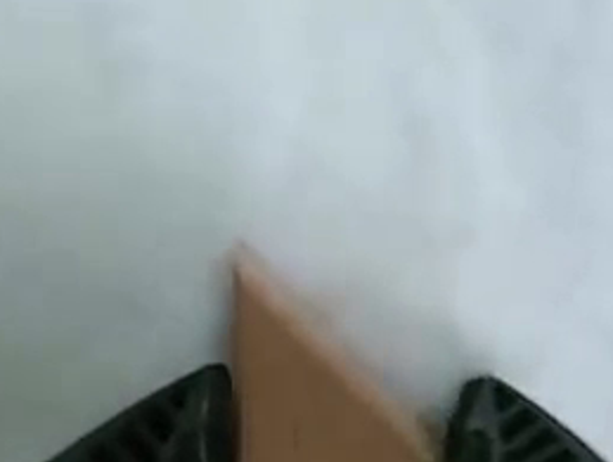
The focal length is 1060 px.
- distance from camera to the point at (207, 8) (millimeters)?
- The depth is 104 mm.
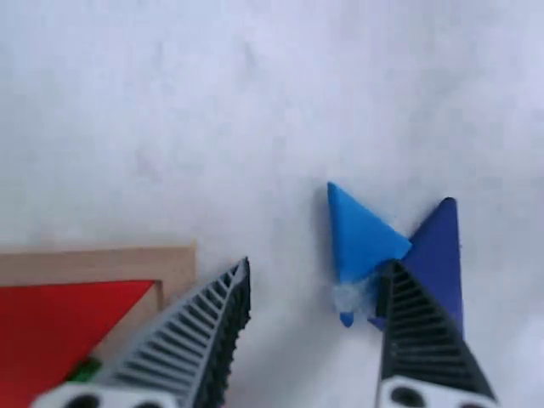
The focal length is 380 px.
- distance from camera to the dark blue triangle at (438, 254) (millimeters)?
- The depth is 122 mm.
